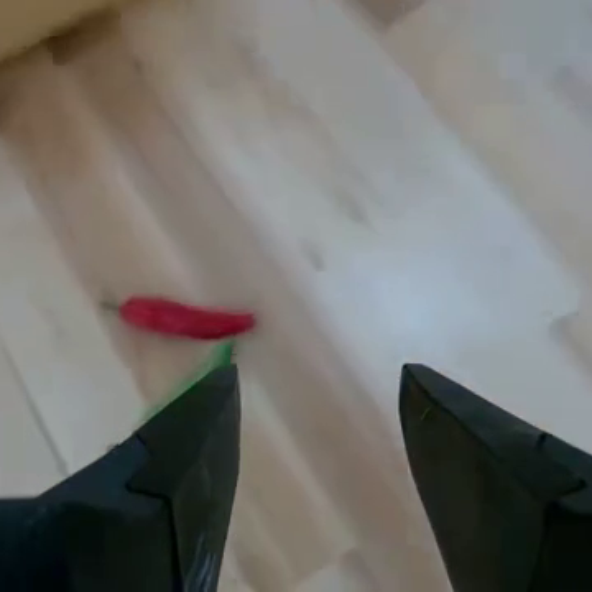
- What distance along the pointing axis separates the jaws from the small red chilli at (x=166, y=318)? Answer in inches.
- 4.7 in
- On which side, left or right, of the fingers is the small red chilli at (x=166, y=318)?
- left
